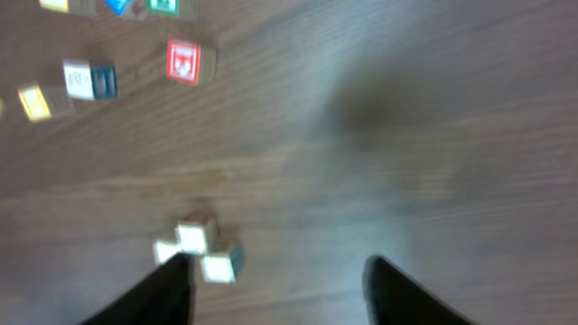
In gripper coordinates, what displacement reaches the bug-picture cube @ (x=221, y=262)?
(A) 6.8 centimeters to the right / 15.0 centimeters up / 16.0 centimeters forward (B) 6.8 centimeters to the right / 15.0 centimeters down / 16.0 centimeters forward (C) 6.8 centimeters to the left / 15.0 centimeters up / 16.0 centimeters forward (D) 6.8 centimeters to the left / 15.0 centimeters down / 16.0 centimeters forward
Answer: D
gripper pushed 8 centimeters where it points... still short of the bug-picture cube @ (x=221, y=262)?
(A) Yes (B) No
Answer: A
